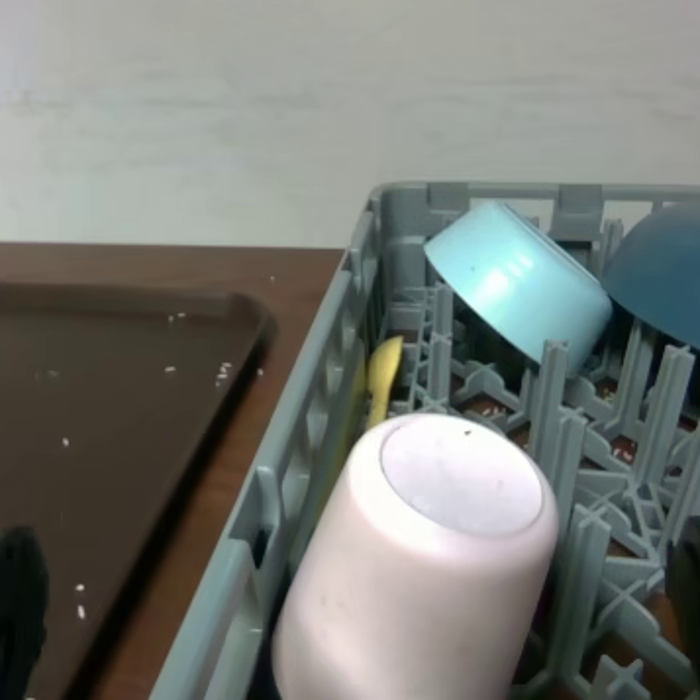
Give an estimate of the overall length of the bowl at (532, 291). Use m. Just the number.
0.102

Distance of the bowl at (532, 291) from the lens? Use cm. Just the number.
33.0

